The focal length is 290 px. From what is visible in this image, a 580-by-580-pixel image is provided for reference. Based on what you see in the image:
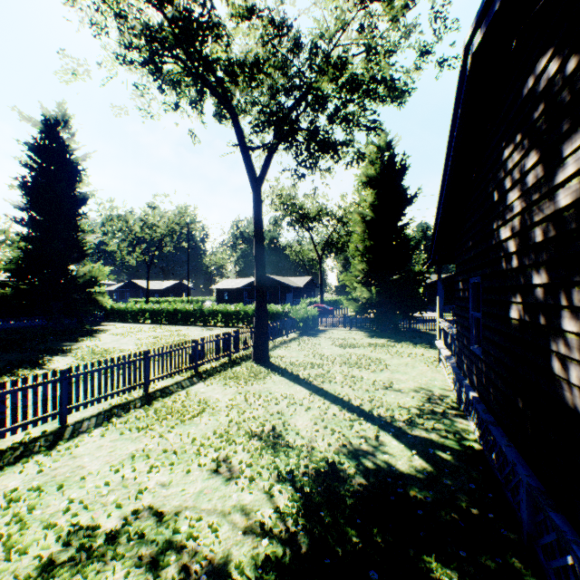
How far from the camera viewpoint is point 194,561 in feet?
11.5

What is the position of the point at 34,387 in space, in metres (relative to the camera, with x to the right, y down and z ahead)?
(-5.87, 2.24, 6.68)

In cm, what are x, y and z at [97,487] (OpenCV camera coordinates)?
(-321, 329, 484)

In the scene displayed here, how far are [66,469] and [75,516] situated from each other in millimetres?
1514

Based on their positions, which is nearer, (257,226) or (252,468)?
(252,468)

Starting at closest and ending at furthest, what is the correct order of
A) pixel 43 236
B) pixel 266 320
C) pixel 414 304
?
1. pixel 266 320
2. pixel 414 304
3. pixel 43 236

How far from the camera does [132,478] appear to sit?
5105 millimetres

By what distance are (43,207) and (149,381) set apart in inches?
958

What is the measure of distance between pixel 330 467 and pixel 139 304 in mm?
34071

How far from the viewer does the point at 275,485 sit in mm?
4891

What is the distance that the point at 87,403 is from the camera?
7781 mm

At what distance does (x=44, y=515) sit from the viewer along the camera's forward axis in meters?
4.25

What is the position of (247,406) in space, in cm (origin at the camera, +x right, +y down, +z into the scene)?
(-121, 334, 831)

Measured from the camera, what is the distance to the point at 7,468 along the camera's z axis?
5.36 metres

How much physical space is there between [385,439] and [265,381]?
523 cm

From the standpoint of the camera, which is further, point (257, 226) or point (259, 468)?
point (257, 226)

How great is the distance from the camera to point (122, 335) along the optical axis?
22.3 meters

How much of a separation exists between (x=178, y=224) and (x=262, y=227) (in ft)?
154

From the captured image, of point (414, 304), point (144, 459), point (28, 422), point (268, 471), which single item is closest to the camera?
point (268, 471)

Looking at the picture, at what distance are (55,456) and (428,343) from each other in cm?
1863

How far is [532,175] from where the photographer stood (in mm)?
3412

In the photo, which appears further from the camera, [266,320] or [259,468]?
[266,320]

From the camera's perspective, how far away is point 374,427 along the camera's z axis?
6852 millimetres
